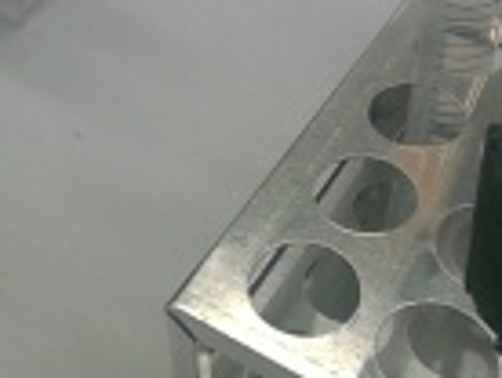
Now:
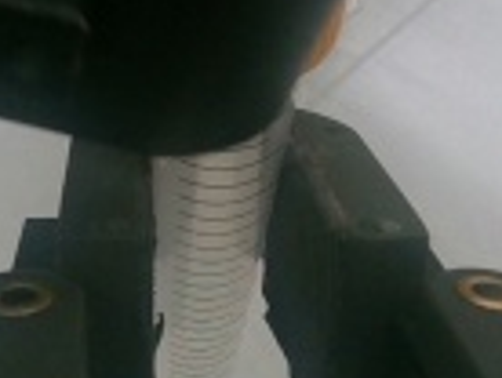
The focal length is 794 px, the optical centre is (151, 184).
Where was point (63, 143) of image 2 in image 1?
out of view
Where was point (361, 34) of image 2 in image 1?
out of view
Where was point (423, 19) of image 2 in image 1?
out of view
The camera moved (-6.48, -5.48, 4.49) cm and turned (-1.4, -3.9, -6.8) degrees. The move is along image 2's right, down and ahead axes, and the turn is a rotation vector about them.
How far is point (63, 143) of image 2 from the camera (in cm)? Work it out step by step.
In image 1: out of view, so can't triangulate
Depth: about 25.9 cm
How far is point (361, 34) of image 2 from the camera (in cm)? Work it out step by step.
In image 1: out of view, so can't triangulate
Depth: about 27.9 cm
